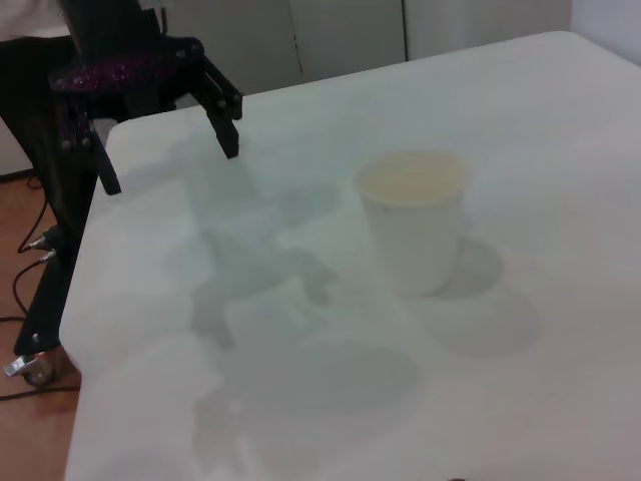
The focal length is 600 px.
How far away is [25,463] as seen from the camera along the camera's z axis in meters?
1.382

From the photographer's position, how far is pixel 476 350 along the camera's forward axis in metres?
0.385

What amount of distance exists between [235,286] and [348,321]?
0.097 m

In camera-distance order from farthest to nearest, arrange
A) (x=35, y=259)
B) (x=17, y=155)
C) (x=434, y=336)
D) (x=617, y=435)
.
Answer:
1. (x=17, y=155)
2. (x=35, y=259)
3. (x=434, y=336)
4. (x=617, y=435)

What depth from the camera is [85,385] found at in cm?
40.2

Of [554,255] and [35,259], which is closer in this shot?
[554,255]

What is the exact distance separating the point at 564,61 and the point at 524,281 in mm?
402

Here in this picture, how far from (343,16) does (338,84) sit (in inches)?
39.65

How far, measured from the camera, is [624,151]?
1.806ft

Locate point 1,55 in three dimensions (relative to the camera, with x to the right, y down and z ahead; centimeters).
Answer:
(-60.0, -34.3, 112.6)

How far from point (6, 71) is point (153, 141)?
0.654 meters

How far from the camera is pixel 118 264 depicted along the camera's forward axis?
0.504 meters

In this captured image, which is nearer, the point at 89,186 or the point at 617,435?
the point at 617,435

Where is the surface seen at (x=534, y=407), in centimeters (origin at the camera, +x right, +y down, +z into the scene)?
(11.8, 9.4, 34.7)

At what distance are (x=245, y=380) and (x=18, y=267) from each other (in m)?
1.893

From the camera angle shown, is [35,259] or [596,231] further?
[35,259]

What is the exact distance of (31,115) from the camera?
4.014 ft

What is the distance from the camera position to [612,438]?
0.326 m

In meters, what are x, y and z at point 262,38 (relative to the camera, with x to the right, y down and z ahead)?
(-0.173, -0.547, 1.640)

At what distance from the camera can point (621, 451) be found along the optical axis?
320mm

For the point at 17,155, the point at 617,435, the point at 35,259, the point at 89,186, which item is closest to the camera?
the point at 617,435

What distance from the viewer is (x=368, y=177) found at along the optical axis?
419 millimetres

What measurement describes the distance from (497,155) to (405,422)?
310 mm
